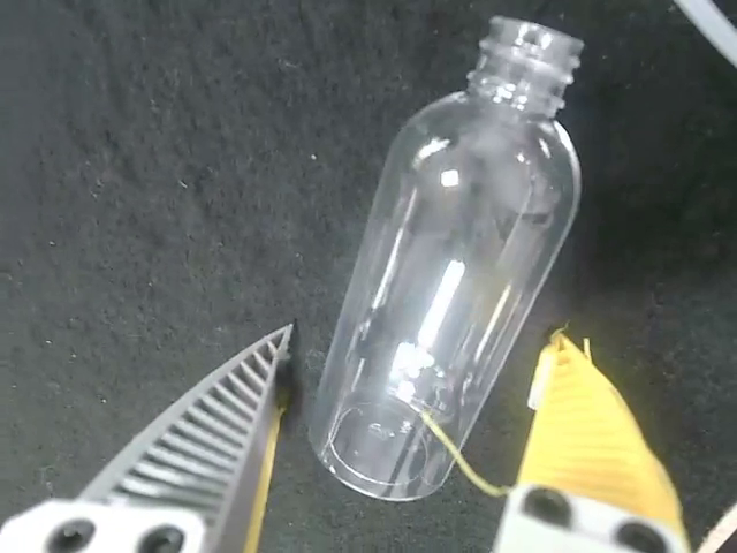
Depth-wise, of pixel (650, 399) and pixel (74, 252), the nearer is pixel (650, 399).
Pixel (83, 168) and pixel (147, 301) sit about 6 cm from each other.
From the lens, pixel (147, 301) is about 23 cm away.
